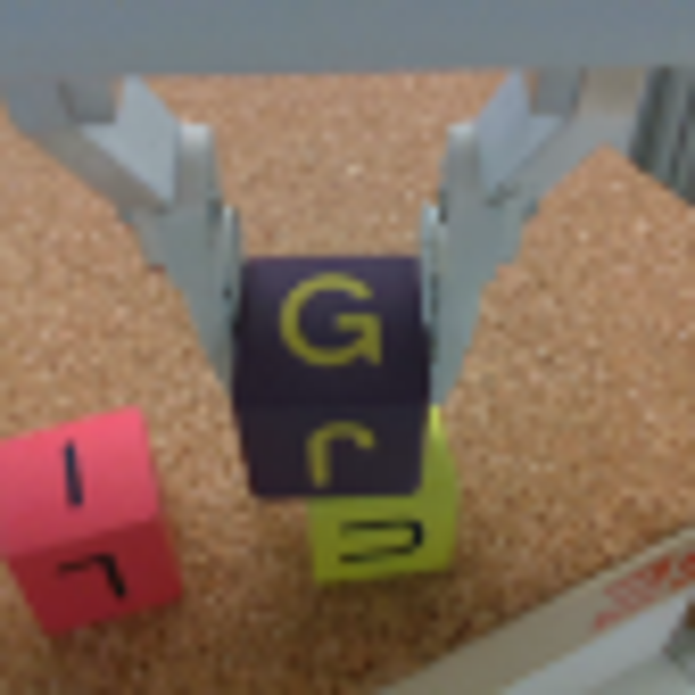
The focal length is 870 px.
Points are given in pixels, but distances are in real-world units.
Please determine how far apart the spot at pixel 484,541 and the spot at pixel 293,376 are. 8.1 cm.
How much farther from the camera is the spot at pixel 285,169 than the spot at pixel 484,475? 10.8 cm.
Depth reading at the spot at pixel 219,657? 20.8 cm.
